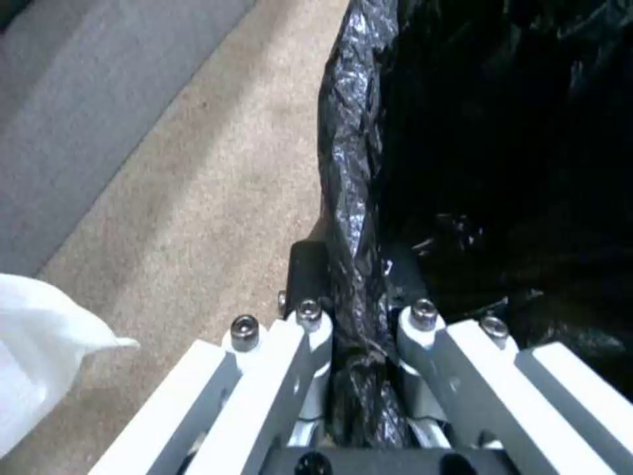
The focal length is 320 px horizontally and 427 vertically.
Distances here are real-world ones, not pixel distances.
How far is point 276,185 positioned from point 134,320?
195 millimetres

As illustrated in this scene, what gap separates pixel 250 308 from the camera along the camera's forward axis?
13.78 inches

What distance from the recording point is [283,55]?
18.27 inches

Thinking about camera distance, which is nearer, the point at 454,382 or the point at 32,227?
the point at 454,382

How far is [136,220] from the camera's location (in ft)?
1.262

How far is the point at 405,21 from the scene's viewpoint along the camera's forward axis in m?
0.139

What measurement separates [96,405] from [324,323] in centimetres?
33.5

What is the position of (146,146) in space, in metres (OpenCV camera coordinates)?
(-0.220, -0.088, 0.416)

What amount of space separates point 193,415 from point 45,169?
36.0cm

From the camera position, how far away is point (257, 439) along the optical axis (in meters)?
0.062

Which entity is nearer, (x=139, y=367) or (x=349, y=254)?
(x=349, y=254)

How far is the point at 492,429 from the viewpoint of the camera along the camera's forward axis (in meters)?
0.067

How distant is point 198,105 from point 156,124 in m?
0.057

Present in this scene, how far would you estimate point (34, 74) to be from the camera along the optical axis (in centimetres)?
27.6

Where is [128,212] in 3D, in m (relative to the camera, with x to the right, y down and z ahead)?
(-0.228, -0.023, 0.388)

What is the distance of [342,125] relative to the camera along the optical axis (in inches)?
4.63

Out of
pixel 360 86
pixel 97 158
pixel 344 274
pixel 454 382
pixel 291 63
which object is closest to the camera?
pixel 454 382
